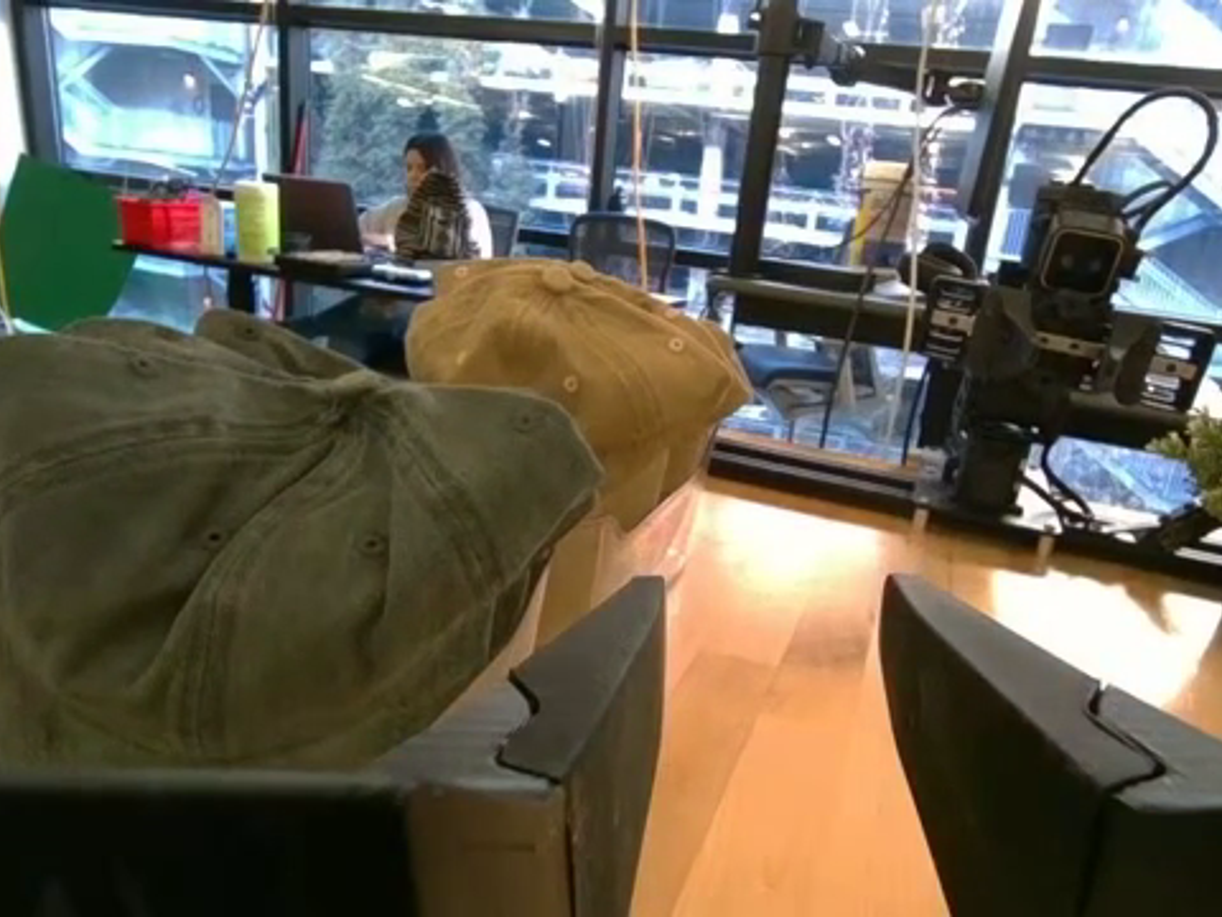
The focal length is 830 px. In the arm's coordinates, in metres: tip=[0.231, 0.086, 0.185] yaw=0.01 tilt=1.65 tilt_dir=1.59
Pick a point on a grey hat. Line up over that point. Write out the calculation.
Grey hat: pixel (268, 520)
Going straight down, the gripper lands: below the image
Error right in the image ≈ -0.124 m
Error up in the image ≈ 0.123 m
Image right, in the arm's axes = (cos(yaw), sin(yaw)) = (cos(0.01), sin(0.01)) = (1.000, 0.010)
Image up, in the arm's axes = (-sin(yaw), cos(yaw)) = (-0.010, 1.000)
Move = error right × image right + error up × image up = -0.124 × (1.000, 0.010) + 0.123 × (-0.010, 1.000) = (-0.125, 0.122) m
New position = tip + move = (0.231, 0.086) + (-0.125, 0.122) = (0.106, 0.208) m
Distance to move = √((-0.125)² + 0.122²) = 0.175 m
Lined up already (within 0.02 m)? 0.175 ≥ 0.02, so no
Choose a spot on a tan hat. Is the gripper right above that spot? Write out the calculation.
Tan hat: pixel (538, 327)
Going straight down, the gripper lands: below the image
Error right in the image ≈ -0.086 m
Error up in the image ≈ 0.338 m
Image right, in the arm's axes = (cos(yaw), sin(yaw)) = (cos(0.01), sin(0.01)) = (1.000, 0.010)
Image up, in the arm's axes = (-sin(yaw), cos(yaw)) = (-0.010, 1.000)
Move = error right × image right + error up × image up = -0.086 × (1.000, 0.010) + 0.338 × (-0.010, 1.000) = (-0.089, 0.337) m
New position = tip + move = (0.231, 0.086) + (-0.089, 0.337) = (0.142, 0.423) m
Distance to move = √((-0.089)² + 0.337²) = 0.349 m
Lined up (within 0.02 m)? 0.349 ≥ 0.02, so no
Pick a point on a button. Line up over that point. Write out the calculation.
Button: pixel (556, 278)
Going straight down, the gripper lands: below the image
Error right in the image ≈ -0.083 m
Error up in the image ≈ 0.367 m
Image right, in the arm's axes = (cos(yaw), sin(yaw)) = (cos(0.01), sin(0.01)) = (1.000, 0.010)
Image up, in the arm's axes = (-sin(yaw), cos(yaw)) = (-0.010, 1.000)
Move = error right × image right + error up × image up = -0.083 × (1.000, 0.010) + 0.367 × (-0.010, 1.000) = (-0.087, 0.366) m
New position = tip + move = (0.231, 0.086) + (-0.087, 0.366) = (0.144, 0.452) m
Distance to move = √((-0.087)² + 0.366²) = 0.376 m
Lined up already (within 0.02 m)? 0.376 ≥ 0.02, so no
